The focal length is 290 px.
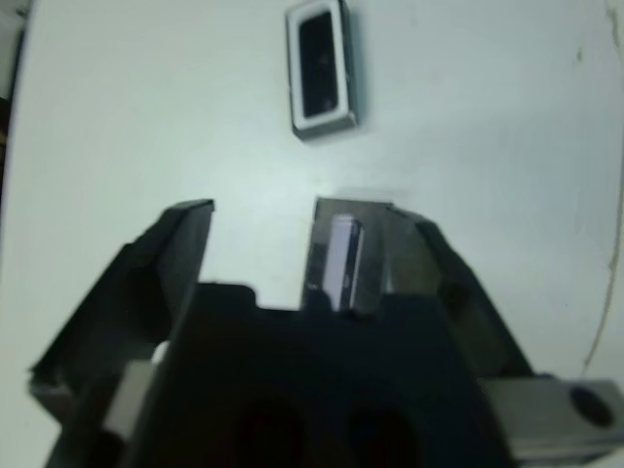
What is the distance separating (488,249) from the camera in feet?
0.61

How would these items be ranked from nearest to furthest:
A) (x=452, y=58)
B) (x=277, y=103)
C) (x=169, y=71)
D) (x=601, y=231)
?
(x=601, y=231), (x=452, y=58), (x=277, y=103), (x=169, y=71)

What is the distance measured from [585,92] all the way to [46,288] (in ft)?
2.06

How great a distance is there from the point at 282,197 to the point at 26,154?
515mm

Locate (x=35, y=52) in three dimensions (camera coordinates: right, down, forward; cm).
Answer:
(-48.2, -33.8, 50.6)

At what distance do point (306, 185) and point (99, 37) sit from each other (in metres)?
0.42

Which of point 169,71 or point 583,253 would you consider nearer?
point 583,253

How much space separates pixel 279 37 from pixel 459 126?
0.612 feet

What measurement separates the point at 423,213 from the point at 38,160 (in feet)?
1.91

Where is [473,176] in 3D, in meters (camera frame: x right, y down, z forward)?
(0.118, -0.040, 0.193)

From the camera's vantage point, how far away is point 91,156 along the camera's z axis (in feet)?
1.29

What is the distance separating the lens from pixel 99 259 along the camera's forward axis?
1.198ft

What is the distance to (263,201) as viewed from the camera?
26.4cm

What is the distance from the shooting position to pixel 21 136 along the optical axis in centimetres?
49.7

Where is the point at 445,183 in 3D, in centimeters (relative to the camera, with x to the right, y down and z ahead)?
(10.3, -3.6, 20.0)

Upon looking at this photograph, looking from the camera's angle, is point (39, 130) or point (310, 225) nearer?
point (310, 225)

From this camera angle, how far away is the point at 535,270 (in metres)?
0.17

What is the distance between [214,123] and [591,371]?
351 mm

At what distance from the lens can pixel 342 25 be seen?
0.744ft

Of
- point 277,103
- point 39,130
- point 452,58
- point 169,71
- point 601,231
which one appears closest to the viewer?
point 601,231

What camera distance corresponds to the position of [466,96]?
199 mm

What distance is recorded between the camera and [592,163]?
166 mm

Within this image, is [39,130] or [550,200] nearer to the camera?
[550,200]
